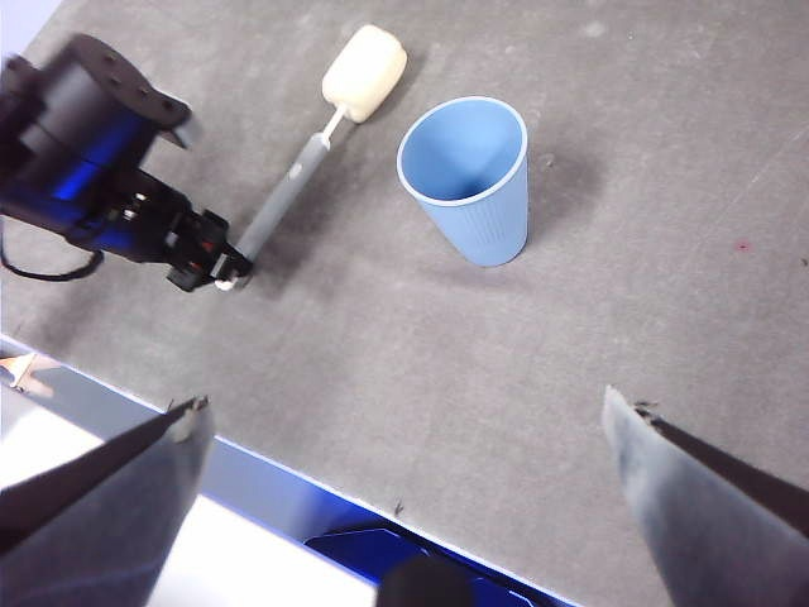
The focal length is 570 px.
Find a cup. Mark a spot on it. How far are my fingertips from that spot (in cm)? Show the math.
Where the fingertips would meet: pixel (414, 411), depth ~ 13.4 cm
Cup: pixel (462, 158), depth ~ 41.6 cm
Forward = object depth - fingertip depth = 41.6 - 13.4 = 28.2 cm
Right of the fingertips ~ 3.5 cm
Down from the fingertips ~ -13.0 cm
Straight-line distance = sqrt(forward**2 + right**2 + down**2) = sqrt(28.2**2 + 3.5**2 + (-13.0)**2) = 31.2 cm
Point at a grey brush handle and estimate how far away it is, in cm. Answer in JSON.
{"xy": [285, 192], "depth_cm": 50.4}
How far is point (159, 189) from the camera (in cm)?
39.1
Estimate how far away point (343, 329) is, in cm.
45.5
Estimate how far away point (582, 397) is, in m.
0.377
